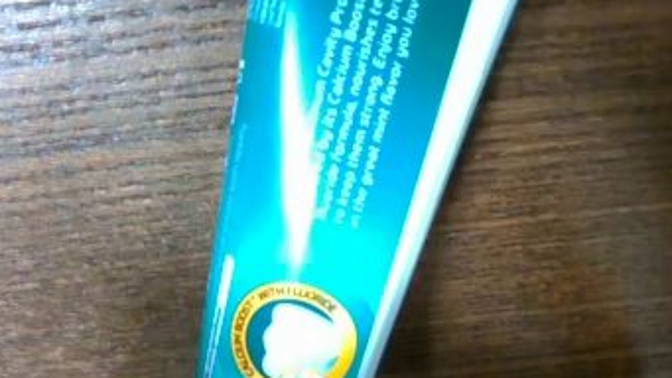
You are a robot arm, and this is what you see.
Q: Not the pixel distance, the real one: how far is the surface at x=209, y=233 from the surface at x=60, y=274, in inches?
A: 0.9
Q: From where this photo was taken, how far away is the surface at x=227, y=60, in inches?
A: 3.2
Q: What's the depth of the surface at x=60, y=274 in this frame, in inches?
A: 3.7
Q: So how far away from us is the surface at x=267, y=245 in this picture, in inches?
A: 3.0
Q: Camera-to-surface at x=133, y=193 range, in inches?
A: 3.5
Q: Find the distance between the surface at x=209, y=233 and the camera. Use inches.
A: 3.5
